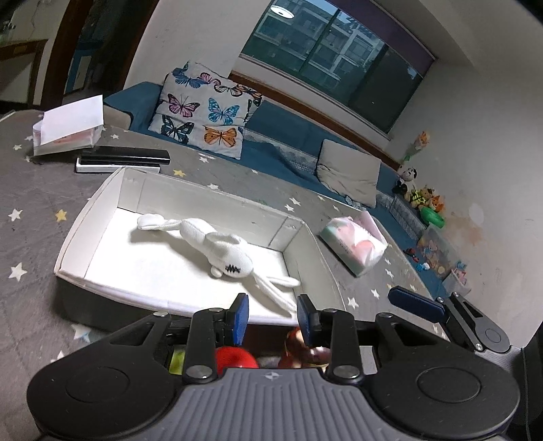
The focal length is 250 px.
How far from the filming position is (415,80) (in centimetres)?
237.0

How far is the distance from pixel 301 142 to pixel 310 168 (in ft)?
0.75

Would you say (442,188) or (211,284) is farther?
(442,188)

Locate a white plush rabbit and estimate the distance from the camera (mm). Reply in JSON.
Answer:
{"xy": [221, 251], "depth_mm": 289}

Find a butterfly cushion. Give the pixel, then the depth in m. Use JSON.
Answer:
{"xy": [207, 115], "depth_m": 1.402}

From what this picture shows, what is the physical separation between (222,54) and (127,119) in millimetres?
1038

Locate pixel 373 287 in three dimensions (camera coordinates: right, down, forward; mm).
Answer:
(202, 100, 477)

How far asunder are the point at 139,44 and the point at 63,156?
1736 millimetres

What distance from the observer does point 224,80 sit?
1452mm

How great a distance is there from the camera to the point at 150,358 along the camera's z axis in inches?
2.43

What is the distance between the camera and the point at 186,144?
1359 millimetres

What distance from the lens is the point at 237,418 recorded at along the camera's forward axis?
44mm

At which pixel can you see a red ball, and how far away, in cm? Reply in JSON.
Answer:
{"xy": [237, 357], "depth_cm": 19.4}

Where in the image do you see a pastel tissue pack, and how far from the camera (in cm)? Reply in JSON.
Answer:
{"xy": [353, 244], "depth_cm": 46.9}

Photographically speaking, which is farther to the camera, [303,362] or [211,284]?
[211,284]

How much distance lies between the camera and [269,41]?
195.5 cm

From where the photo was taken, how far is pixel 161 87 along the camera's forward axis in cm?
137.0

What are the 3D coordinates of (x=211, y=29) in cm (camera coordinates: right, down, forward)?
(-45.4, -154.6, 134.2)

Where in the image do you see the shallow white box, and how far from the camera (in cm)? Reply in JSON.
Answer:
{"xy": [88, 217], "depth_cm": 19.9}

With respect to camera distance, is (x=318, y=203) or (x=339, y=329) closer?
(x=339, y=329)

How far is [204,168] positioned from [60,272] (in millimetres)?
421

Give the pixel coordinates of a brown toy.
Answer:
(299,345)

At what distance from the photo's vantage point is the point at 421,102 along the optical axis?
93.02 inches
